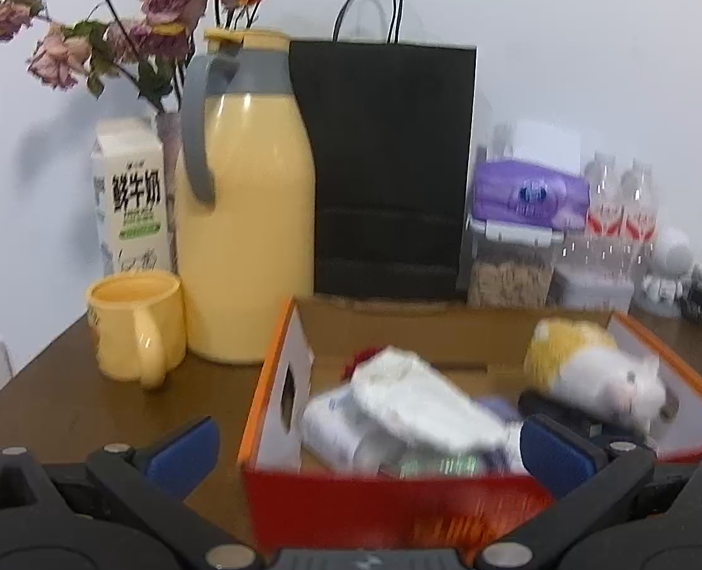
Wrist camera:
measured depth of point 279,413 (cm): 29.1
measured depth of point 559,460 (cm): 10.8
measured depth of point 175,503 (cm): 7.2
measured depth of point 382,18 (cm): 56.0
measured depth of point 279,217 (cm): 41.5
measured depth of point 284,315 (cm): 37.6
